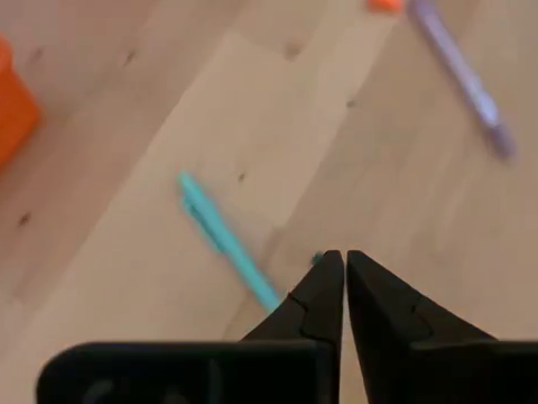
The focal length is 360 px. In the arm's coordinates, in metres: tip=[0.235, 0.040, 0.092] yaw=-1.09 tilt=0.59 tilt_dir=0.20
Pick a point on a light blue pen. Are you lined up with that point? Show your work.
Light blue pen: at (225, 238)
Going straight down, the gripper lands at: (298, 276)
Offset right in the picture ≈ -0.041 m
Offset up in the picture ≈ 0.020 m
Picture right, in the arm's axes = (cos(yaw), sin(yaw)) = (cos(-1.09), sin(-1.09)) = (0.462, -0.887)
Picture up, in the arm's axes = (-sin(yaw), cos(yaw)) = (0.887, 0.462)
Move = offset right × picture right + offset up × picture up = -0.041 × (0.462, -0.887) + 0.020 × (0.887, 0.462) = (-0.001, 0.046) m
New position = tip + move = (0.235, 0.040) + (-0.001, 0.046) = (0.234, 0.086) m
Distance to move = √((-0.001)² + 0.046²) = 0.046 m
Lined up (within 0.02 m)? 0.046 ≥ 0.02, so no
